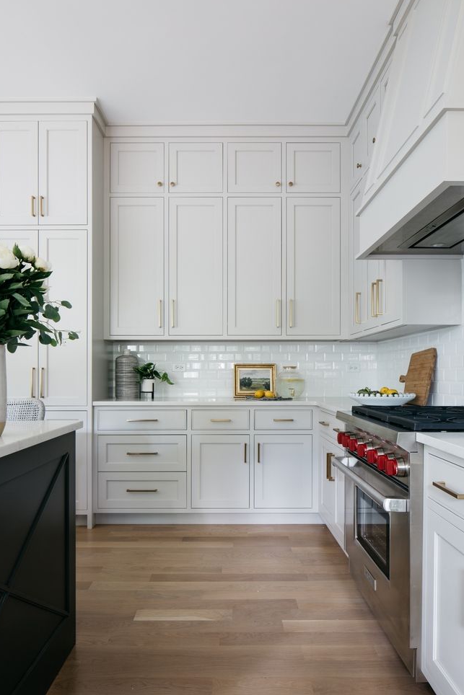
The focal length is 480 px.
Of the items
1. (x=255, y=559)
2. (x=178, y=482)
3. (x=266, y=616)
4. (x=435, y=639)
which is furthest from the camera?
(x=178, y=482)

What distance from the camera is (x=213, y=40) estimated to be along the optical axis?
276cm

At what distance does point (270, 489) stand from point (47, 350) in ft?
6.12

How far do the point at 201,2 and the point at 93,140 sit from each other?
4.42ft

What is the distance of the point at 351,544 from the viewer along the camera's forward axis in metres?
2.45

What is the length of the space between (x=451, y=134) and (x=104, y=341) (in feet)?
9.53

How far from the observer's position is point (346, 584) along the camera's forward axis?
250cm

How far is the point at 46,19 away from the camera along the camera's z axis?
2.60m

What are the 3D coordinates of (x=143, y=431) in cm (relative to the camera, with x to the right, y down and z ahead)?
(-63, 60, 343)

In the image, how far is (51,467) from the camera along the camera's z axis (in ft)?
5.69

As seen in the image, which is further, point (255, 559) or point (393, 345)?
point (393, 345)

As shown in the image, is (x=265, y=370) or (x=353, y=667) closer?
(x=353, y=667)

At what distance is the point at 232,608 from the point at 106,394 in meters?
2.06

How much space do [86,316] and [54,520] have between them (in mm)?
1919

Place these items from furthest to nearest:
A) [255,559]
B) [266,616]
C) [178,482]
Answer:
[178,482]
[255,559]
[266,616]

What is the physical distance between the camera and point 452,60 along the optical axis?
1.61 meters

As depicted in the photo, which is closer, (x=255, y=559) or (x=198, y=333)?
(x=255, y=559)

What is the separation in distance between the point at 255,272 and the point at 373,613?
2.43m

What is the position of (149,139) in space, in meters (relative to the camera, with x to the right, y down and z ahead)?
(-0.64, -1.62, 3.75)

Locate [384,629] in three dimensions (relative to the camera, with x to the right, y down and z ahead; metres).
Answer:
(0.62, 1.15, 1.96)

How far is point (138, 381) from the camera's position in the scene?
12.5 ft

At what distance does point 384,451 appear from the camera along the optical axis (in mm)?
1919

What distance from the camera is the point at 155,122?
370 centimetres
